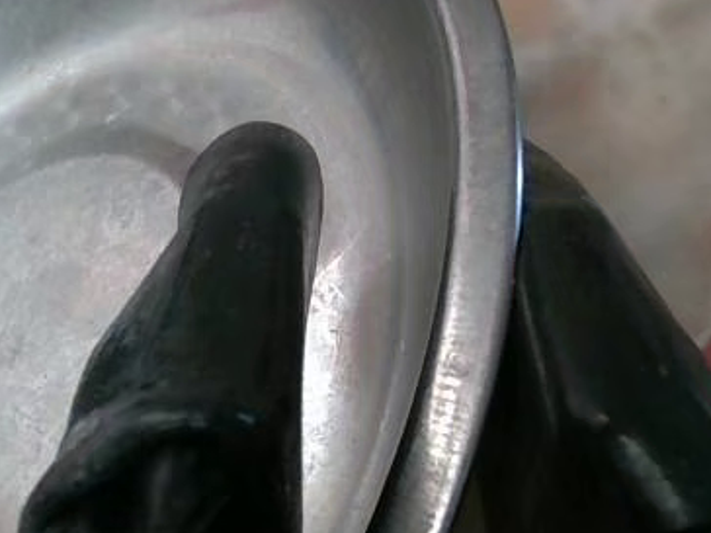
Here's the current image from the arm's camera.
The depth of pixel (708, 196) is 11.9 cm.
Of pixel (2, 161) and pixel (20, 293), the lower depth value goes to pixel (20, 293).
The distance from pixel (708, 196) to pixel (47, 366) is 11.3 cm.
The distance between the lens and pixel (450, 422) is 6.3 cm.
The real-world distance between pixel (2, 161) and pixel (450, 422) is approximately 14.8 cm.
In this image, the depth of pixel (47, 366) is roughly 14.1 cm.
The vector from pixel (20, 293) to pixel (272, 24) has a length of 7.1 cm.
Relative to the camera, pixel (428, 30) sits at a depth of 9.6 cm.
